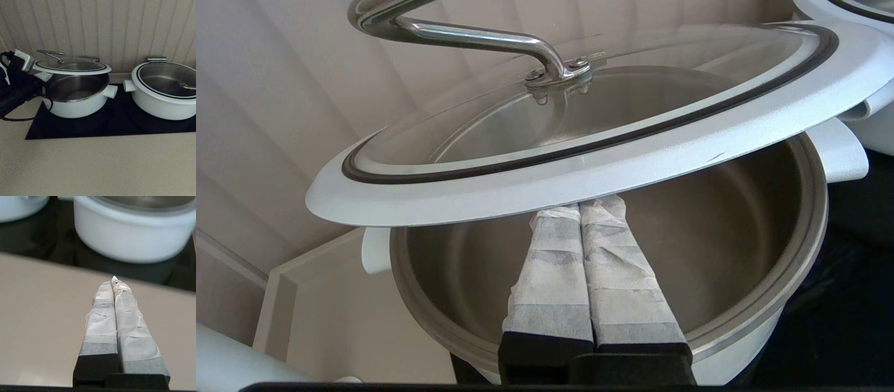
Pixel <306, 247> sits 18.6 in from the camera.
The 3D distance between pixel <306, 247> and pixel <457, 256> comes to 10.3 in.
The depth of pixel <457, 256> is 13.8 in.
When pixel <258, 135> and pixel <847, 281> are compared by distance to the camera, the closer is pixel <847, 281>.
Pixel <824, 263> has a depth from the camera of 12.7 in.
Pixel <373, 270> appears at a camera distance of 12.3 in.
